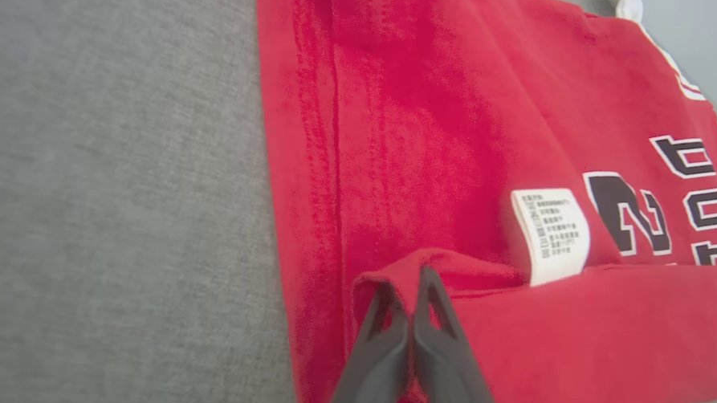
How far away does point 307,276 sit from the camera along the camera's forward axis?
0.113 m

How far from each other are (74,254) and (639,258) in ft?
0.730

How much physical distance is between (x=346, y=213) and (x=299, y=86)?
1.69 inches

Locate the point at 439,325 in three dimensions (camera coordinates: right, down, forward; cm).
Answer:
(1.8, 2.7, 8.3)

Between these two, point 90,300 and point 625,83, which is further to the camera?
point 625,83

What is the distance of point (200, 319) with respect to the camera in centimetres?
10.0

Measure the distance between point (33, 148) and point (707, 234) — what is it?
0.305 meters

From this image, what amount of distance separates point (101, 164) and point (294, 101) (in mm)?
54

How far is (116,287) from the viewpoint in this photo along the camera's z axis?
96 millimetres

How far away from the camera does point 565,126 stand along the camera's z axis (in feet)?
0.611

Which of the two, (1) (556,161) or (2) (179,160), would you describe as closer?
(2) (179,160)

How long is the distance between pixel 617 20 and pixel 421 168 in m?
0.189

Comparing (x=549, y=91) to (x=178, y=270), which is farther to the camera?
(x=549, y=91)

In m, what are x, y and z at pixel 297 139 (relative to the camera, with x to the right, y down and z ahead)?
(-0.018, -0.018, 0.125)

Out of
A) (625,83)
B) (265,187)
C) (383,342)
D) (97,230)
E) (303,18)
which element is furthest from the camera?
(625,83)

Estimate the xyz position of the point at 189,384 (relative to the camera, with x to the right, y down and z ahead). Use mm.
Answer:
(-40, 43, 94)

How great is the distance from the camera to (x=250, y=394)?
9.8 centimetres

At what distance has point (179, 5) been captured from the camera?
0.129m

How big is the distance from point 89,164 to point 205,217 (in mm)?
28

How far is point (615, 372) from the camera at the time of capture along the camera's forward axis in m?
0.119

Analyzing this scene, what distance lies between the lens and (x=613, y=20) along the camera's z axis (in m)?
0.230

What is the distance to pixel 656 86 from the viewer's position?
22.2cm

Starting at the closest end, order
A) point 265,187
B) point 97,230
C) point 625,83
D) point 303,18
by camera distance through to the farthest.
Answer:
1. point 97,230
2. point 265,187
3. point 303,18
4. point 625,83
